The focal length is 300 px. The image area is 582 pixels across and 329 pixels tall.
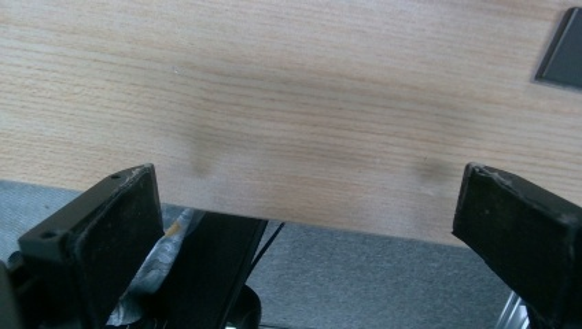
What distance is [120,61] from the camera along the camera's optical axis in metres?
0.10

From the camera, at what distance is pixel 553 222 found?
0.06 metres

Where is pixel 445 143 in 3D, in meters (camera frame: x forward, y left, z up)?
(0.100, -0.052, 0.007)

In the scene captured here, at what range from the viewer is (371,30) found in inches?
3.54

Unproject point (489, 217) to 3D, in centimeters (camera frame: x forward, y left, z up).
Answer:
(7.6, -5.1, -1.4)

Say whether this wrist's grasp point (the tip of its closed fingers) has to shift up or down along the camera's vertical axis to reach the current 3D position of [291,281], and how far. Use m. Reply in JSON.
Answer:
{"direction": "down", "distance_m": 0.344}

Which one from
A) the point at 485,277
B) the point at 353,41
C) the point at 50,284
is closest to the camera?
the point at 50,284

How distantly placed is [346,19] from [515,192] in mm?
65

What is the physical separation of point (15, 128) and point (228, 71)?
0.08 metres

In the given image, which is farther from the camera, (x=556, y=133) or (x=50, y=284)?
(x=556, y=133)

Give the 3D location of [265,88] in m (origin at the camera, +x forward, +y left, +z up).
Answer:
(0.097, 0.008, 0.025)

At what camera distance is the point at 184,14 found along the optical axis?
9.1 cm

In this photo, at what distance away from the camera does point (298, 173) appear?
10.6cm

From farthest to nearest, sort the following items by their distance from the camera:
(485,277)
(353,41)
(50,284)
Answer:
1. (485,277)
2. (353,41)
3. (50,284)

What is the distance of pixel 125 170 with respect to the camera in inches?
3.12

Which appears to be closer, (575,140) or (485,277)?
(575,140)

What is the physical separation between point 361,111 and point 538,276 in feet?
0.20

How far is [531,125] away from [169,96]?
0.393 feet

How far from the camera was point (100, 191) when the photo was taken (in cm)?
6.9

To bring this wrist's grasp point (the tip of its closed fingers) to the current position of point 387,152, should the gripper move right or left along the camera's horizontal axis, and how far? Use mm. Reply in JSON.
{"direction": "right", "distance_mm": 24}

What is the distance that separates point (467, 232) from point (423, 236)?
0.099 ft

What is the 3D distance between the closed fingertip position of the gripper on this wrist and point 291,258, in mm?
792

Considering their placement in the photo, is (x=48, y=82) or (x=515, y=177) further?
(x=48, y=82)

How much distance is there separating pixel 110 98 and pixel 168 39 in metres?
0.03

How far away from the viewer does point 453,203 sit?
108 millimetres

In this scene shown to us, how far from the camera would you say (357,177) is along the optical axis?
0.11m

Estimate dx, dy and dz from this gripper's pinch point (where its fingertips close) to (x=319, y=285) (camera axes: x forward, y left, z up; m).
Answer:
(0.776, -0.077, -0.357)
